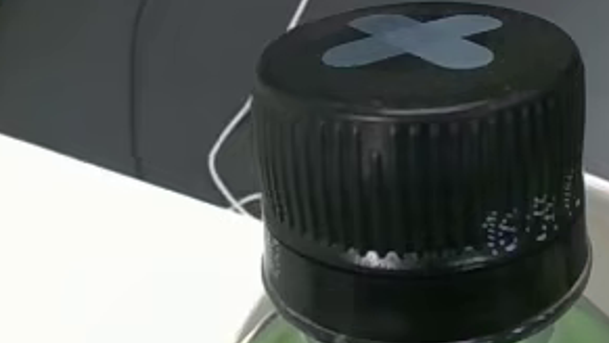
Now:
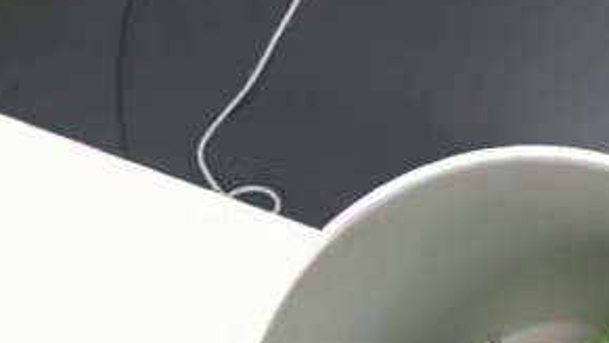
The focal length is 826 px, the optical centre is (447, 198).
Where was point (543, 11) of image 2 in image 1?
[544, 7]
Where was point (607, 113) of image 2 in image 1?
out of view
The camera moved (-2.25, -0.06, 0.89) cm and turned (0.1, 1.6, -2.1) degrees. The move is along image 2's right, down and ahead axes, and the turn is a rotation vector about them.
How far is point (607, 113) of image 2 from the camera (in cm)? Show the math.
In image 1: out of view, so can't triangulate
Estimated depth ~ 128.5 cm
